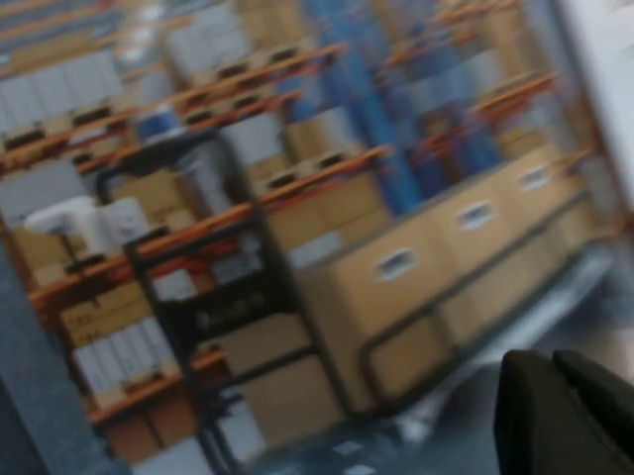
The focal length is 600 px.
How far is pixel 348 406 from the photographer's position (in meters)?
0.12

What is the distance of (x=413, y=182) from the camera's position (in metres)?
0.14

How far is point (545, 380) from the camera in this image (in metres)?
0.10

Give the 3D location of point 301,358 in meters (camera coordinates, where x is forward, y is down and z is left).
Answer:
(0.122, 0.023, 0.002)

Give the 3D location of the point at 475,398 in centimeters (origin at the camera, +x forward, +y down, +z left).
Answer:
(13.7, 3.5, -3.7)

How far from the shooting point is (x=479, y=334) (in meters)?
0.14

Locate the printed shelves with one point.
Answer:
[337, 170]

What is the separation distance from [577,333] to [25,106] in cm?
14.1

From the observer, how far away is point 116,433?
0.11 metres

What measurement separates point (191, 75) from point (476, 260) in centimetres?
7.7

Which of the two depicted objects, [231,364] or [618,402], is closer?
[618,402]

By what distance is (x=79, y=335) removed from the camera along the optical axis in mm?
110

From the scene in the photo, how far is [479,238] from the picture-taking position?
14.5cm

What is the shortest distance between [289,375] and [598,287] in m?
0.10

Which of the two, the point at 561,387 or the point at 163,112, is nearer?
the point at 561,387

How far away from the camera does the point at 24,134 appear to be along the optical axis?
0.11m

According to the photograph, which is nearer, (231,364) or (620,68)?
(231,364)

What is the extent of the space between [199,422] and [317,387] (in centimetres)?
2.4
